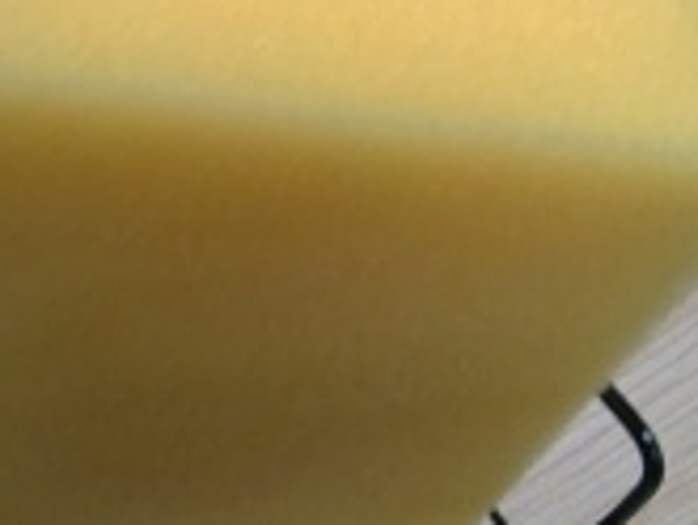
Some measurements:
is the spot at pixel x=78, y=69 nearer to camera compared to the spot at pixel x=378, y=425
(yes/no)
yes
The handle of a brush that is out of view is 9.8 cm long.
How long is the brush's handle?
The brush's handle is 9.8 cm long.
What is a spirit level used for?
A spirit level is used to check whether a surface is perfectly horizontal or vertical.
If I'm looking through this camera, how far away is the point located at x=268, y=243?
0.070 meters
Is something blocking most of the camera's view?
Yes, one large object covers most of the view.
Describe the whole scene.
A blurry yellow object fills most of the picture, with a bright upper part and a darker, brownish lower part. In the lower right corner, a bent, shiny black bar or thick wire shows against a pale surface with a wood-like grain.
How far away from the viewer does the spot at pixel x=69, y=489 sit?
0.102 meters
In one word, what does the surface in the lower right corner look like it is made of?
Wood
